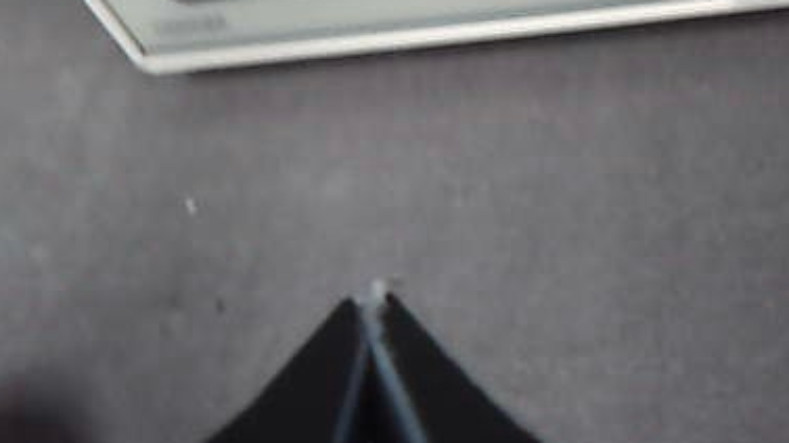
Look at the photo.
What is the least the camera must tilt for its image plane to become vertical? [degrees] 55
